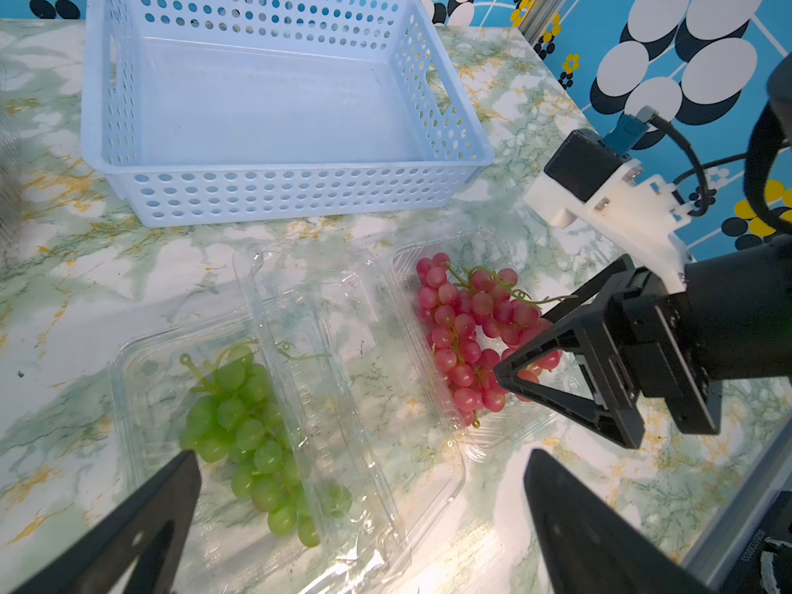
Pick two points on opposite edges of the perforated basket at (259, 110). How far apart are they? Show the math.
Physical size ≈ 34.4 cm
Edge pixels: (82, 113), (474, 113)
Size in pixels = 474 − 82 = 392 px
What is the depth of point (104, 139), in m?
0.23
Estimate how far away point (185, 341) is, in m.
0.27
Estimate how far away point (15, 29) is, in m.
0.33
